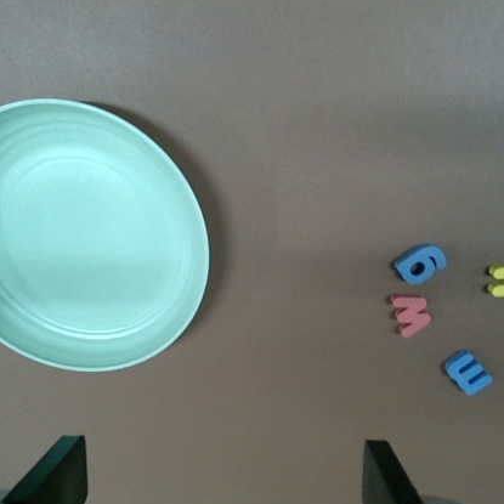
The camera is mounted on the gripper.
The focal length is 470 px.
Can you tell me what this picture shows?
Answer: A pale mint-green plate sits on a plain brownish-grey surface with a few small blue, red and yellow character-shaped pieces off to the right, and two dark gripper fingers poke in at the bottom edge.
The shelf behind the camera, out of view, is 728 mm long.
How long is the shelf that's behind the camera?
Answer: 728 mm
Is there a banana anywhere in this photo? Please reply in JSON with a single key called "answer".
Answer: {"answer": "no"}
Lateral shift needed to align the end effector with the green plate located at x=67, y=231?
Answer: Something like 129 mm to the left.
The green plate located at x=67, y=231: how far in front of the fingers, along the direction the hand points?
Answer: The green plate located at x=67, y=231 is 192 mm ahead.
